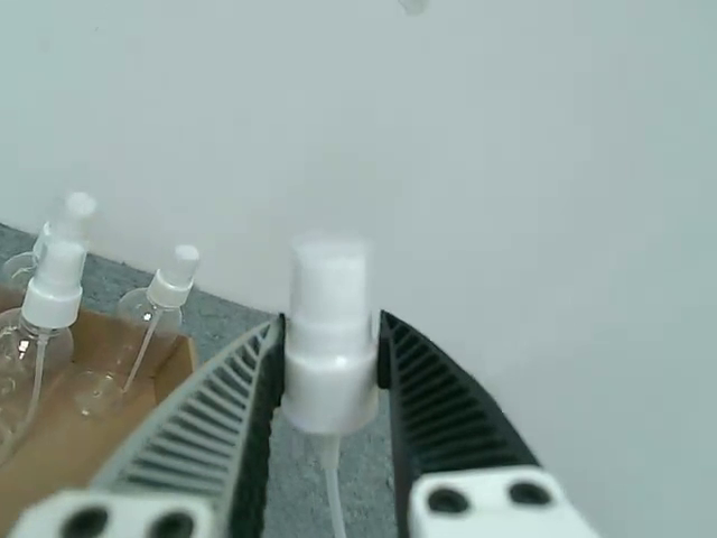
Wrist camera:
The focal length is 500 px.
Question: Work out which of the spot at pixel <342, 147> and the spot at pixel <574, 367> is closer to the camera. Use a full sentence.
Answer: Of the two, the spot at pixel <342, 147> and the spot at pixel <574, 367>, the one nearest the camera is the spot at pixel <342, 147>.

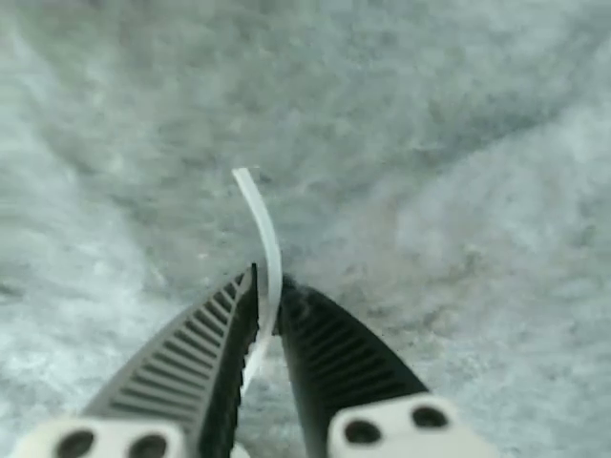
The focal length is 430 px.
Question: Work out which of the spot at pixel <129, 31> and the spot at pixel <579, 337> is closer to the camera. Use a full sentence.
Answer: Of the two, the spot at pixel <129, 31> and the spot at pixel <579, 337>, the one nearest the camera is the spot at pixel <129, 31>.

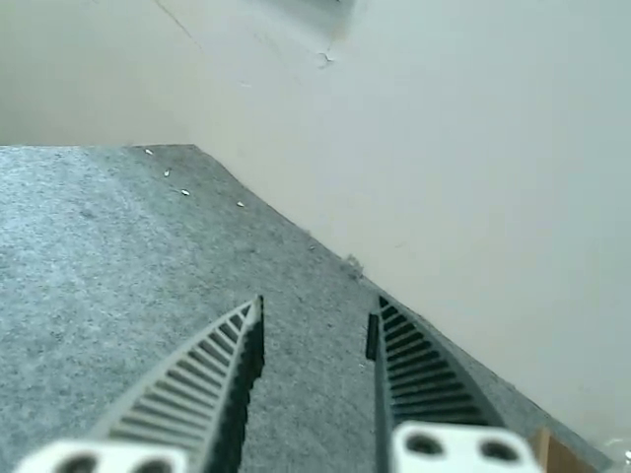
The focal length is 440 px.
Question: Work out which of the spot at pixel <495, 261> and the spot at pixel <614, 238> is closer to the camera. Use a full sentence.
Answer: Of the two, the spot at pixel <495, 261> and the spot at pixel <614, 238>, the one nearest the camera is the spot at pixel <614, 238>.

